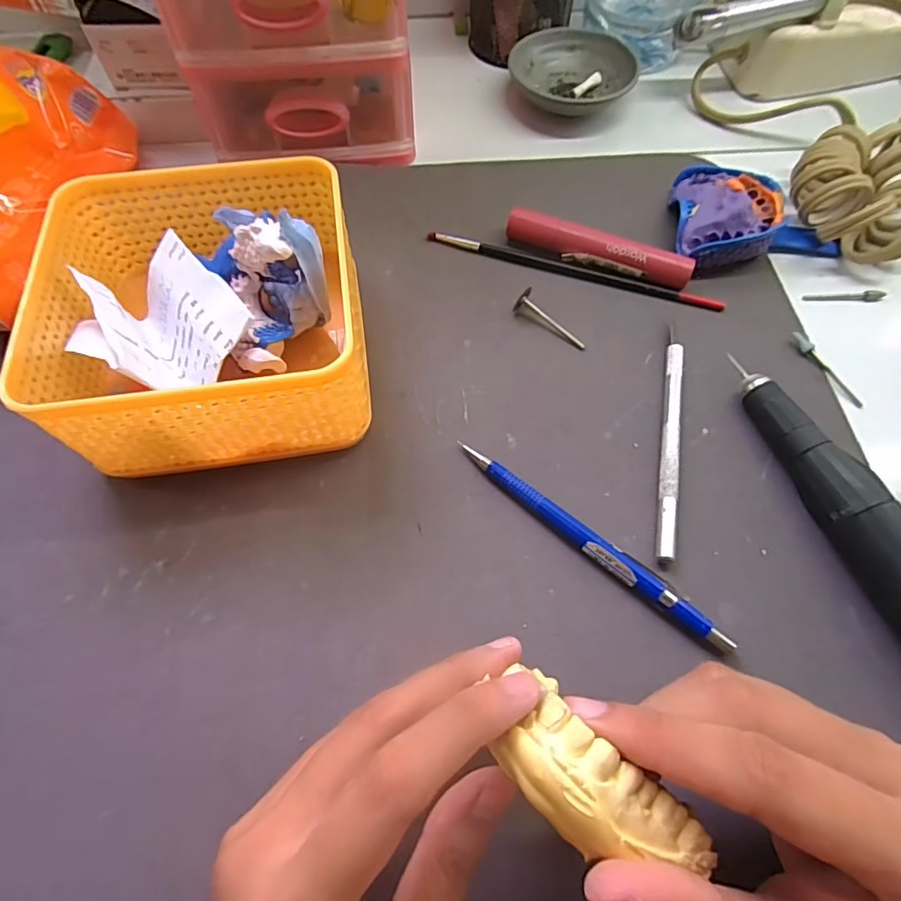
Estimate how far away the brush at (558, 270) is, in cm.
29.9
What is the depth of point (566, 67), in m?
0.353
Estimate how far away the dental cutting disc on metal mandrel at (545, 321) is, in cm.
27.9
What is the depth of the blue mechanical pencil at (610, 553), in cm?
22.5
